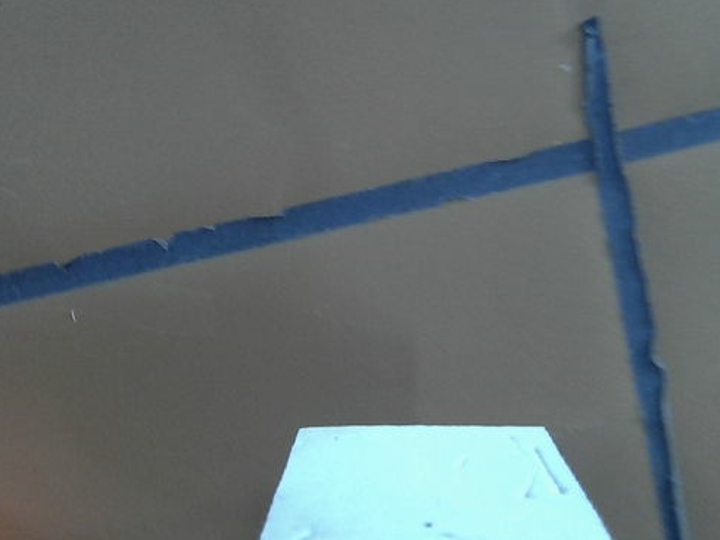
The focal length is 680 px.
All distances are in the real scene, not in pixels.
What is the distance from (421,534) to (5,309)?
6.13 inches

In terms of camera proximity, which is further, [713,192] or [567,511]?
[713,192]

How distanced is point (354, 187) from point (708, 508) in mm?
149

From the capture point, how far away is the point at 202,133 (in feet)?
0.700

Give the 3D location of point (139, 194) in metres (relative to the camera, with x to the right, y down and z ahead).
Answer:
(-0.069, -0.024, 0.215)

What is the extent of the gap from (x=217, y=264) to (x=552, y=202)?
0.106m

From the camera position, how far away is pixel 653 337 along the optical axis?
21.1 centimetres

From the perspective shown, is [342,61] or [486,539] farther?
[342,61]

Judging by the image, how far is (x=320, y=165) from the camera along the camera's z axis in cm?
21.2

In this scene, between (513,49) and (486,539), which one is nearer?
(486,539)

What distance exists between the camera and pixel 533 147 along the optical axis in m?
0.210

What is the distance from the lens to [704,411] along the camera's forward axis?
211 mm

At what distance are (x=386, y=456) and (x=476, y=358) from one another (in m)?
0.070

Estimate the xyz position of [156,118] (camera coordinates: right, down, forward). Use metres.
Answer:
(-0.063, -0.047, 0.213)

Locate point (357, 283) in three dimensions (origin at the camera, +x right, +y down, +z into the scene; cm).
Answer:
(-0.1, 0.4, 21.2)

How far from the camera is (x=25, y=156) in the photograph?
0.706 ft

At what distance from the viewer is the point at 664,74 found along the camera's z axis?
0.679ft

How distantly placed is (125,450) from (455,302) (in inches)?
4.43

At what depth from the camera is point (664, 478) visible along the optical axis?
0.212 metres

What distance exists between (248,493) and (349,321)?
0.062 meters

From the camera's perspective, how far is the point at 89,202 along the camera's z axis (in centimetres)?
21.6
